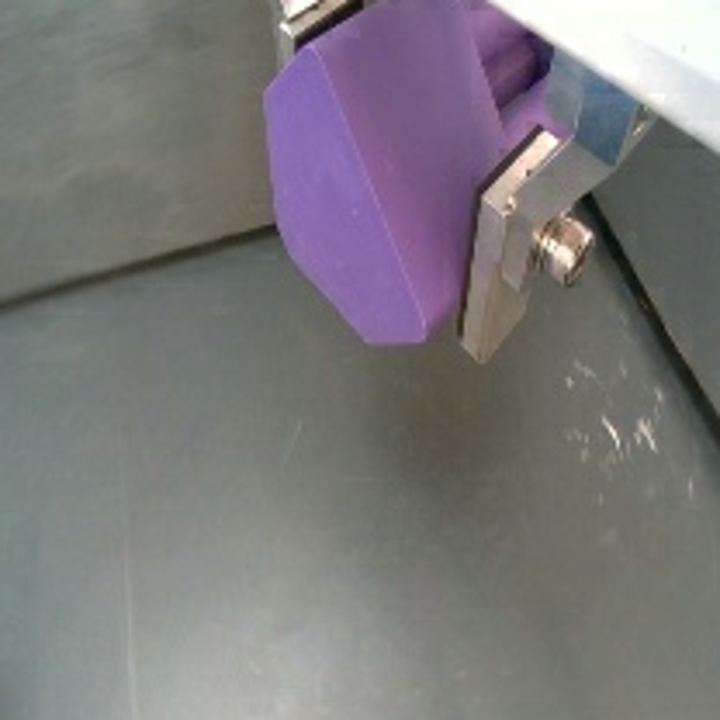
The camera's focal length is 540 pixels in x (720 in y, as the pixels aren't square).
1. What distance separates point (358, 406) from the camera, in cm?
24.6 cm.
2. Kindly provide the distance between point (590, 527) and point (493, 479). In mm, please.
41 mm.
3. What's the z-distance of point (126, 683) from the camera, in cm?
20.1 cm.
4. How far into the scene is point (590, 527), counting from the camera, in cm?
21.9 cm.
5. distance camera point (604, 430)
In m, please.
0.237 m.
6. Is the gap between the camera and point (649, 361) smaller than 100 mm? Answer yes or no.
No.
